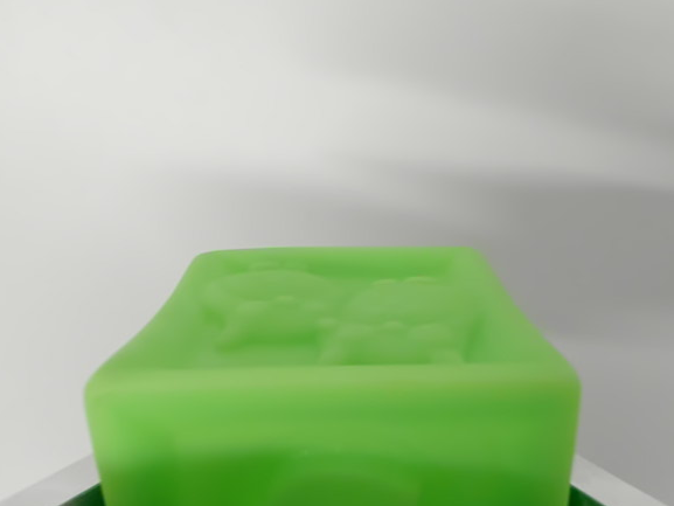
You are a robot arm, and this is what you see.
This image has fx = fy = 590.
Verify: the surface at x=657, y=5 has smaller depth from the camera than the green cube at x=331, y=399. Reply YES or NO. NO
Verify: the surface at x=27, y=406 has smaller depth from the camera than the surface at x=429, y=386. Reply YES or NO. NO
Verify: the surface at x=202, y=444 has smaller depth from the camera than the surface at x=23, y=318. Reply YES or NO. YES
The surface at x=187, y=30 — depth? Roughly is fine. Reply in plain English. Seen from the camera, the surface at x=187, y=30 lies at a depth of 216 mm.
What's the distance to the surface at x=11, y=184 from the camera position? Roughly is fine. Reply in plain English. The photo places the surface at x=11, y=184 at a depth of 233 mm.
